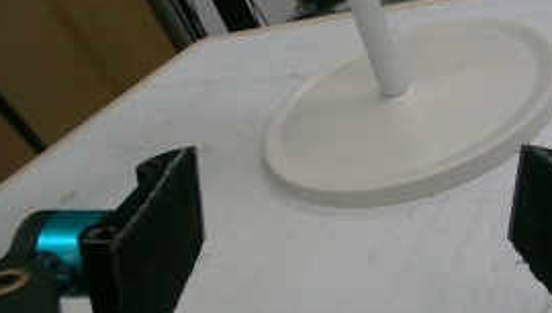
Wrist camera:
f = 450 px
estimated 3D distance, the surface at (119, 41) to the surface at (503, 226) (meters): 2.128
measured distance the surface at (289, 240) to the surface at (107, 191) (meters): 0.235
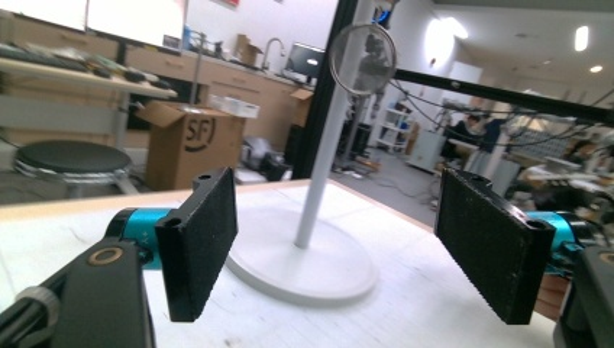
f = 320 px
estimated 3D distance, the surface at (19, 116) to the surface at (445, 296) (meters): 1.893
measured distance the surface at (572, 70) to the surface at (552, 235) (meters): 6.179
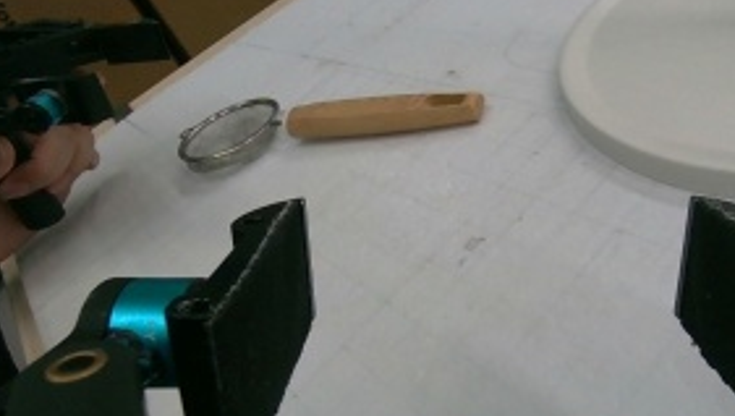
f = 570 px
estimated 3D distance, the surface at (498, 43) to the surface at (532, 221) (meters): 0.160
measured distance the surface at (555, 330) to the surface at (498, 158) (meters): 0.101
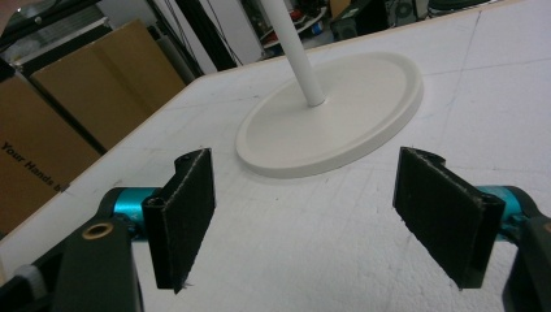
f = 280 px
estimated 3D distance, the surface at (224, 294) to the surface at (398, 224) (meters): 0.122
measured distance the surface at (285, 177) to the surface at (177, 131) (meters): 0.302
